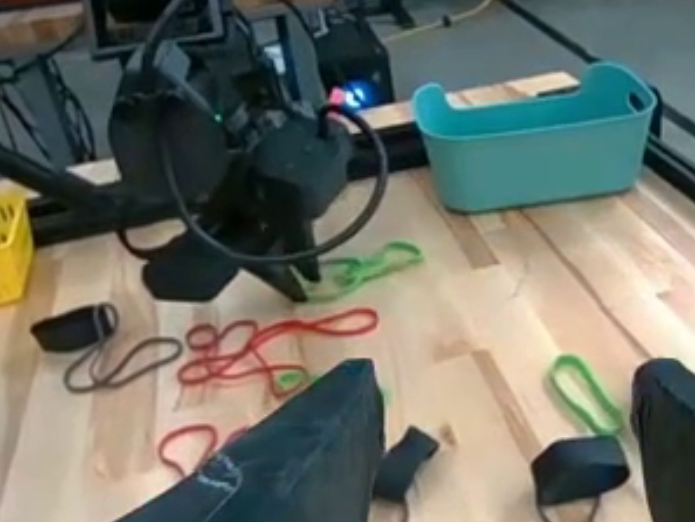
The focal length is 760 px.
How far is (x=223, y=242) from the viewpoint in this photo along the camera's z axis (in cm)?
49.1

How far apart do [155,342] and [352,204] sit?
0.221m

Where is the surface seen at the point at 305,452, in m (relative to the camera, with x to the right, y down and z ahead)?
(-0.004, 0.019, 0.076)

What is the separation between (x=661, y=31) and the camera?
10.332 feet

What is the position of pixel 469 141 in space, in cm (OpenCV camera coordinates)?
(9.9, -9.6, 60.5)

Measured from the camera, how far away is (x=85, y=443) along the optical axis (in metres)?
0.491

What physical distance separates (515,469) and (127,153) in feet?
0.877

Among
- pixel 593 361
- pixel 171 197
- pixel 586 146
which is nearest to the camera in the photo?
pixel 171 197

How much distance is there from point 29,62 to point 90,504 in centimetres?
104.8

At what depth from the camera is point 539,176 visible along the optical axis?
63.1cm

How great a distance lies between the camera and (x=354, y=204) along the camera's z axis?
2.286 feet

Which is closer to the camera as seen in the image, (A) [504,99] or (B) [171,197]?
(B) [171,197]

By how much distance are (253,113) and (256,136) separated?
1.4 centimetres

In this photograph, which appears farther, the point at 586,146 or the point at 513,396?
the point at 586,146

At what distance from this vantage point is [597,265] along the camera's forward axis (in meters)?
0.550

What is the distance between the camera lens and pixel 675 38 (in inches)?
119.93

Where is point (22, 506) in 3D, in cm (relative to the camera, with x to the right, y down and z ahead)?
(-18.3, 14.0, 45.8)

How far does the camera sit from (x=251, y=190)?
1.594 ft

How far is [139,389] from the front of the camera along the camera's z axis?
1.722 ft

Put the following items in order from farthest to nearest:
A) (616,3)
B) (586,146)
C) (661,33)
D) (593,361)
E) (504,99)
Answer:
(616,3) > (661,33) > (504,99) > (586,146) > (593,361)

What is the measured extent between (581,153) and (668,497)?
1.845ft

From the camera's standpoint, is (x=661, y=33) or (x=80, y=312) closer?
(x=80, y=312)

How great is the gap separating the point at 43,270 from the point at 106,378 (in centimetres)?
18.4
